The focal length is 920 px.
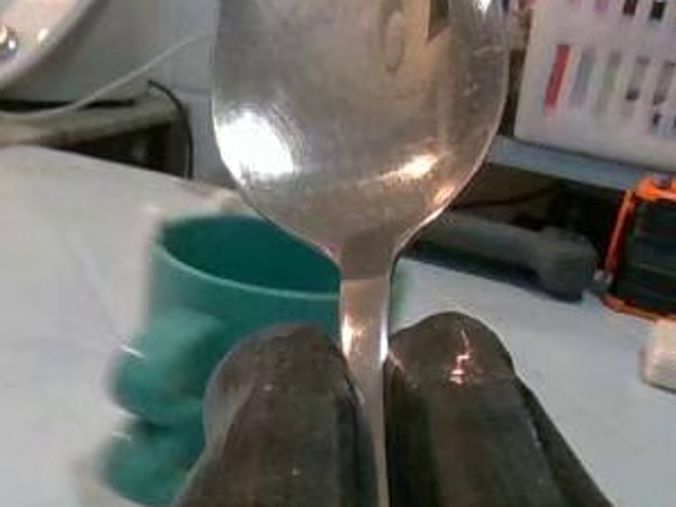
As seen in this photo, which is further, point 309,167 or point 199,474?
point 309,167

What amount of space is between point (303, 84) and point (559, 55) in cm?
59.1

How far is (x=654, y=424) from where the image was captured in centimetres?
43.6

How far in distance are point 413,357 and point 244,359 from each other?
0.017m

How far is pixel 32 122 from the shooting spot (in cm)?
87.2

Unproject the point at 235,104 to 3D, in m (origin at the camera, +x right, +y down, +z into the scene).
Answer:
(-0.014, -0.020, 0.127)

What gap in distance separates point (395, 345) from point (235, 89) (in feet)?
0.156

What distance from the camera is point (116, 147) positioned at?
3.279 ft

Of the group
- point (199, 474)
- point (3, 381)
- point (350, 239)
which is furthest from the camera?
point (3, 381)

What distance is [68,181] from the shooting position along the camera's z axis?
0.697m

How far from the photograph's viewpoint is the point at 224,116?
5.00 inches

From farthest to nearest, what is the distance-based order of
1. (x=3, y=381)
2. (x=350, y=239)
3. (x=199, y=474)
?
(x=3, y=381) > (x=350, y=239) > (x=199, y=474)

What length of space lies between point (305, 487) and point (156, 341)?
17.5 cm

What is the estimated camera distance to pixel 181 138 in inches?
44.61

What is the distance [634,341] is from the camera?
1.818 ft

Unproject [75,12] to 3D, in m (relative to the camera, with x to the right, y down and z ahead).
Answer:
(-0.255, -0.233, 0.890)

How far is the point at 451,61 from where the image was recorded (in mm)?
119

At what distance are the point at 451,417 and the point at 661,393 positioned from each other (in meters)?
0.440

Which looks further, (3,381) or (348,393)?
(3,381)

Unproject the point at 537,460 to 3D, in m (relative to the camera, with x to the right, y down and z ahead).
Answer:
(0.015, 0.016, 0.069)

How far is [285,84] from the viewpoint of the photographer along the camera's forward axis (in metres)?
0.124

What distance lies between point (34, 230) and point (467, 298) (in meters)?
0.273
